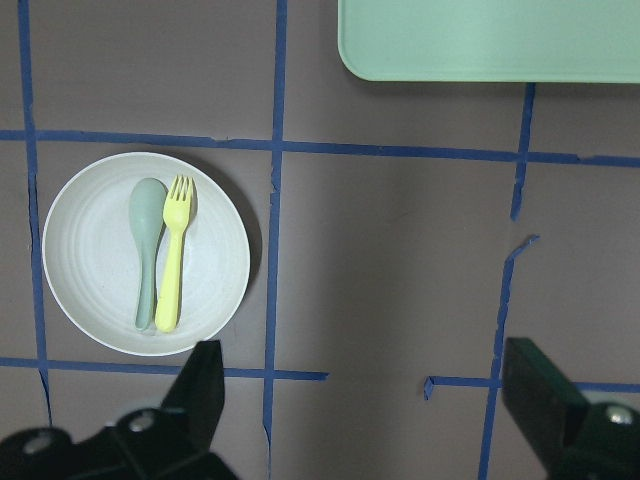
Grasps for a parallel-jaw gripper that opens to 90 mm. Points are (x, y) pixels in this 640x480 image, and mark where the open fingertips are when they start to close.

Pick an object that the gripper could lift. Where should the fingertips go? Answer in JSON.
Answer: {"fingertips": [[126, 249], [198, 250]]}

